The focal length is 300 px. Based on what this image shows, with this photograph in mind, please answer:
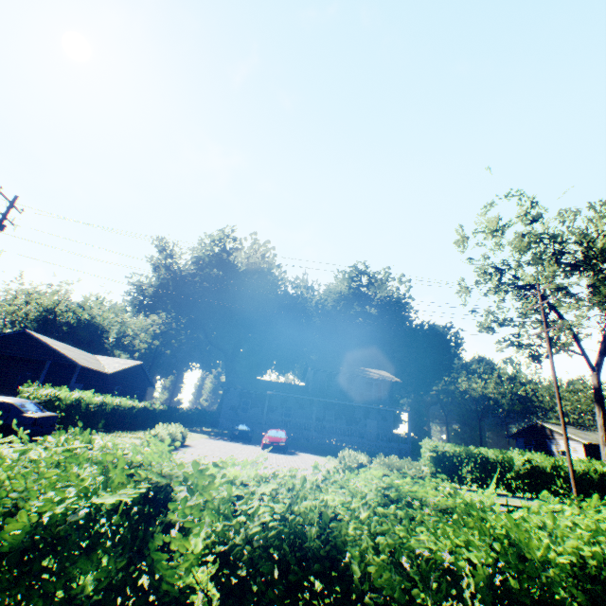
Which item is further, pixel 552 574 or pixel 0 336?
pixel 0 336

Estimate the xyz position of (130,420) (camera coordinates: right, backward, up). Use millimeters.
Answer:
(-16896, -29625, -11526)

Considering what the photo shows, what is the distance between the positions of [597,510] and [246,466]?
3.10 metres

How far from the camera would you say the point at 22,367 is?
2962 cm

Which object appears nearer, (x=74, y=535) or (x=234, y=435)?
(x=74, y=535)

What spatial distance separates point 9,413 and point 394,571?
55.1 feet

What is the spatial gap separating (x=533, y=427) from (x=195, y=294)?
5395 centimetres

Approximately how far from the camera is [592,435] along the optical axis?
1425 inches

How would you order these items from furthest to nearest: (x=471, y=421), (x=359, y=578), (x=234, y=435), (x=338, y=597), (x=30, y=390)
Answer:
(x=471, y=421), (x=234, y=435), (x=30, y=390), (x=359, y=578), (x=338, y=597)

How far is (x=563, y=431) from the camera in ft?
50.7

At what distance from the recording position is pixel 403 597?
1.47 meters

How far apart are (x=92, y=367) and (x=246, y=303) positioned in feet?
86.1

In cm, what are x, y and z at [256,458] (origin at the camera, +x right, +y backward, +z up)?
(-36, -231, -119)

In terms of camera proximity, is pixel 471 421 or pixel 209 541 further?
pixel 471 421

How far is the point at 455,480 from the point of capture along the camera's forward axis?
18.0m

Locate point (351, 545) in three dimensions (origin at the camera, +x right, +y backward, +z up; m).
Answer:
(0.25, -1.58, -1.27)

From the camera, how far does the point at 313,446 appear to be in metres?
37.9

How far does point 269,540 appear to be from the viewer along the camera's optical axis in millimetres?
1632

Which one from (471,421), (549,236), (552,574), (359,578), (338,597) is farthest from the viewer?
(471,421)

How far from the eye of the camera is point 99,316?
59938 millimetres

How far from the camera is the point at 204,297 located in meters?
52.8

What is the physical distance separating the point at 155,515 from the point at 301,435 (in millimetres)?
31028

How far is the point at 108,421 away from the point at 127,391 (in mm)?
10686
